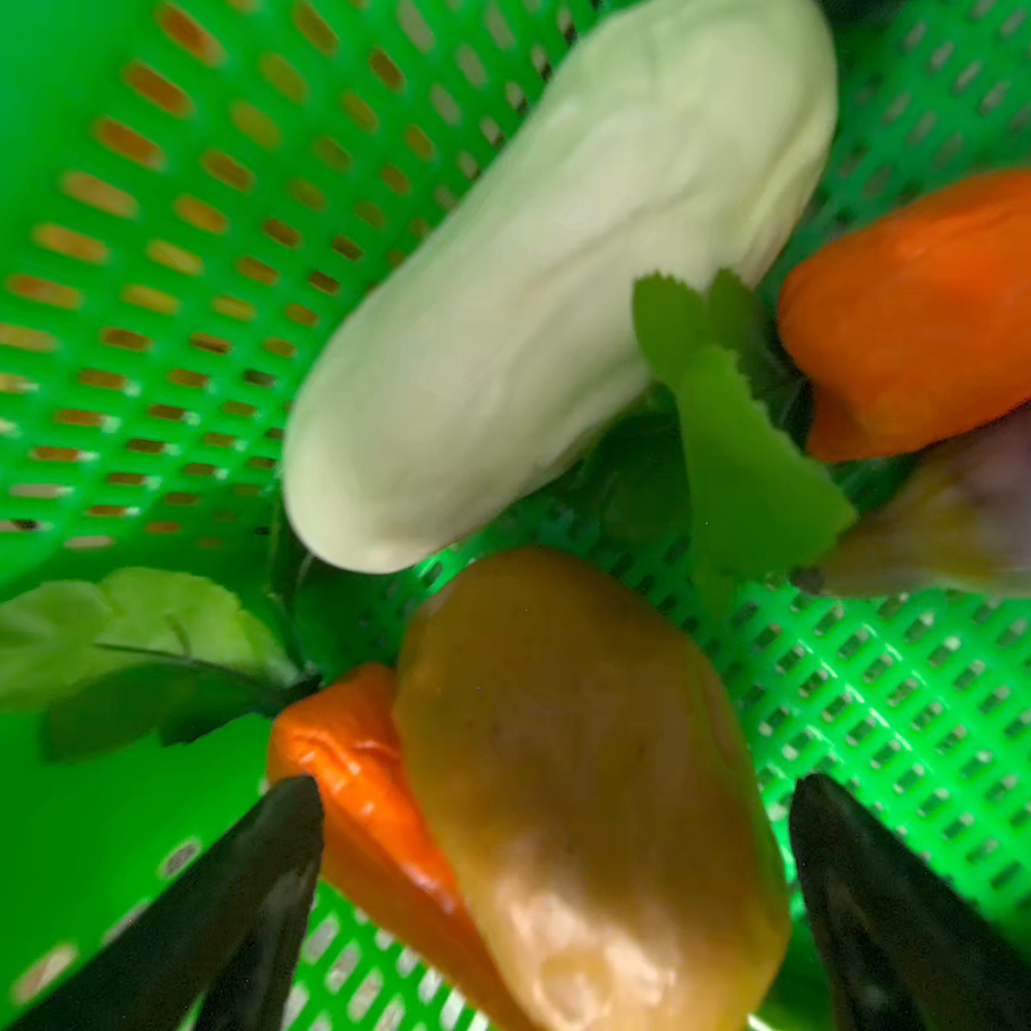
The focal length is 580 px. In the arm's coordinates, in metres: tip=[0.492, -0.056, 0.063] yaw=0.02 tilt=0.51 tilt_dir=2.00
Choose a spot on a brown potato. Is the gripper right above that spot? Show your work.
Brown potato: at (597, 784)
Where the gripper would land: (554, 815)
Gap right in the image ≈ 0.007 m
Gap up in the image ≈ 0.005 m
Image right, in the arm's axes = (cos(yaw), sin(yaw)) = (cos(0.02), sin(0.02)) = (1.000, 0.020)
Image up, in the arm's axes = (-sin(yaw), cos(yaw)) = (-0.020, 1.000)
Move = gap right × image right + gap up × image up = 0.007 × (1.000, 0.020) + 0.005 × (-0.020, 1.000) = (0.007, 0.005) m
New position = tip + move = (0.492, -0.056) + (0.007, 0.005) = (0.499, -0.051) m
Length of the move = √(0.007² + 0.005²) = 0.009 m
Lined up (within 0.02 m)? 0.009 < 0.02, so yes
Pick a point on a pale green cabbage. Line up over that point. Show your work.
Pale green cabbage: at (551, 295)
Where the gripper would land: (554, 815)
Gap right in the image ≈ 0.003 m
Gap up in the image ≈ 0.076 m
Image right, in the arm's axes = (cos(yaw), sin(yaw)) = (cos(0.02), sin(0.02)) = (1.000, 0.020)
Image up, in the arm's axes = (-sin(yaw), cos(yaw)) = (-0.020, 1.000)
Move = gap right × image right + gap up × image up = 0.003 × (1.000, 0.020) + 0.076 × (-0.020, 1.000) = (0.001, 0.076) m
New position = tip + move = (0.492, -0.056) + (0.001, 0.076) = (0.493, 0.020) m
Length of the move = √(0.001² + 0.076²) = 0.076 m
Lined up to begin with (within 0.02 m)? 0.076 ≥ 0.02, so no
